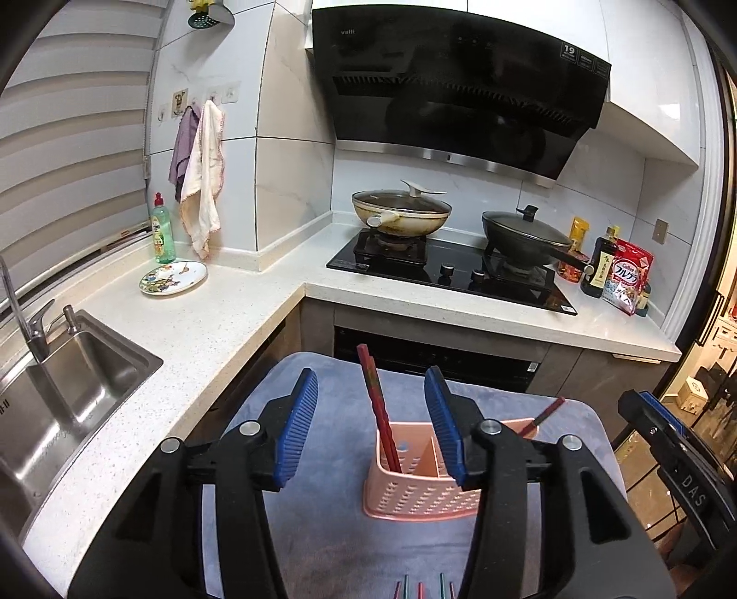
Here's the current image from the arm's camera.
[INFO] viewer distance to the spot at (338, 415): 0.433 m.
[INFO] farther of the spot at (427, 426) and the spot at (421, 414): The spot at (421, 414).
[INFO] greater camera distance (the spot at (400, 186), the spot at (409, 398)): The spot at (400, 186).
[INFO] depth of the spot at (446, 361): 0.745 m.
